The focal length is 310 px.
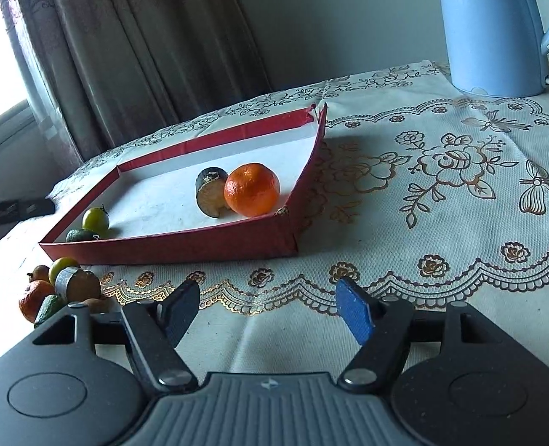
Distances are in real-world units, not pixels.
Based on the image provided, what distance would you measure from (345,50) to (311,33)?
15.1 centimetres

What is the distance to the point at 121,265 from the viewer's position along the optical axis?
0.873ft

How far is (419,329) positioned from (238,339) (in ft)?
0.35

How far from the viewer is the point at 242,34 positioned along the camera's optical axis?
1.17 m

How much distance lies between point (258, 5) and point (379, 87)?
957 mm

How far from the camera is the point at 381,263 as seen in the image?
6.93 inches

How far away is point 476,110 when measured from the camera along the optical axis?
28.3cm

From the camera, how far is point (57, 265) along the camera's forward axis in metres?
0.25

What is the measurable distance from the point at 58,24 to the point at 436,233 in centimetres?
104.5

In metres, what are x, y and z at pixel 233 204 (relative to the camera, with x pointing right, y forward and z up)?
(-0.032, 0.243, 0.014)

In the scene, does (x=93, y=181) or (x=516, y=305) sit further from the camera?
(x=93, y=181)

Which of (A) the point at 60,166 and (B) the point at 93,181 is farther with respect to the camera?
(A) the point at 60,166

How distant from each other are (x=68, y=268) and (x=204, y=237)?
0.14m

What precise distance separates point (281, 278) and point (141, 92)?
94.0 centimetres

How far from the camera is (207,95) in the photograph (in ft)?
3.67

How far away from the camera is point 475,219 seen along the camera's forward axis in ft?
0.56

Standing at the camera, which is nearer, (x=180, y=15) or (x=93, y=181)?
(x=93, y=181)

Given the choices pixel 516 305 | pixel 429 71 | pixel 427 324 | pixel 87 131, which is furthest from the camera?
pixel 87 131

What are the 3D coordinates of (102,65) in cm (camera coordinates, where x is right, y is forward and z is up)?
(-52.0, 76.3, 47.2)

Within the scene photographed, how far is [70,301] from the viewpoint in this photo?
211 mm

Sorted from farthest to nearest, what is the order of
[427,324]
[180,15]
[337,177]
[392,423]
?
[180,15]
[337,177]
[427,324]
[392,423]

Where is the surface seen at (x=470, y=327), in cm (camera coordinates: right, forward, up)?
(5.6, 7.4, -3.1)

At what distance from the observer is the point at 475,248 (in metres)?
0.16
